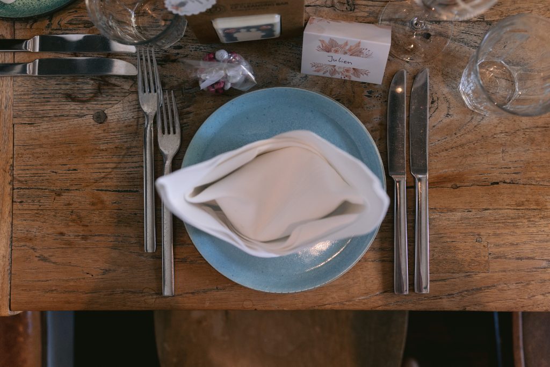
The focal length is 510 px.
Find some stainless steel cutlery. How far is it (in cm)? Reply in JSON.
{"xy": [420, 176], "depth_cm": 52.9}
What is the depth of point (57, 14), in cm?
55.6
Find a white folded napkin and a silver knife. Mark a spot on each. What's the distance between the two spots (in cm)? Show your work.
White folded napkin: pixel (278, 195), depth ≈ 47.5 cm
Silver knife: pixel (397, 175), depth ≈ 52.7 cm
Gap across the image ≈ 12.6 cm
Depth gap = 52.7 - 47.5 = 5.2 cm
Straight-line distance = √(gap across the image² + depth gap²) = √(12.6² + 5.2²) = 13.6 cm
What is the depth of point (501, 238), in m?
0.538
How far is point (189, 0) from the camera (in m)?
0.425
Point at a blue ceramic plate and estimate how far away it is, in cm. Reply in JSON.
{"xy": [266, 125], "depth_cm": 52.5}
